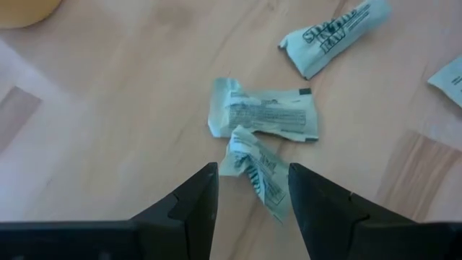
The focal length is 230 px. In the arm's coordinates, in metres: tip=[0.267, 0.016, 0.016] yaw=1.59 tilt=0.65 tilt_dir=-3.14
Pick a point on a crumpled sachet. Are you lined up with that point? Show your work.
Crumpled sachet: at (254, 172)
Spot straight below the gripper: (253, 175)
Error right in the picture ≈ 0.001 m
Error up in the picture ≈ 0.002 m
Picture right, in the arm's axes = (cos(yaw), sin(yaw)) = (cos(1.59), sin(1.59)) = (-0.019, 1.000)
Picture up, in the arm's axes = (-sin(yaw), cos(yaw)) = (-1.000, -0.019)
Move = error right × picture right + error up × picture up = 0.001 × (-0.019, 1.000) + 0.002 × (-1.000, -0.019) = (-0.002, 0.001) m
Target = tip + move = (0.267, 0.016) + (-0.002, 0.001) = (0.265, 0.017) m
Length of the move = √((-0.002)² + 0.001²) = 0.002 m
Lined up (within 0.02 m)? 0.002 < 0.02, so yes
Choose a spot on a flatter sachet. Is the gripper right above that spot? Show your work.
Flatter sachet: at (266, 115)
Spot straight below the gripper: (253, 175)
Error right in the picture ≈ 0.008 m
Error up in the picture ≈ 0.032 m
Picture right, in the arm's axes = (cos(yaw), sin(yaw)) = (cos(1.59), sin(1.59)) = (-0.019, 1.000)
Picture up, in the arm's axes = (-sin(yaw), cos(yaw)) = (-1.000, -0.019)
Move = error right × picture right + error up × picture up = 0.008 × (-0.019, 1.000) + 0.032 × (-1.000, -0.019) = (-0.032, 0.007) m
Target = tip + move = (0.267, 0.016) + (-0.032, 0.007) = (0.235, 0.023) m
Length of the move = √((-0.032)² + 0.007²) = 0.033 m
Lined up (within 0.02 m)? 0.033 ≥ 0.02, so no
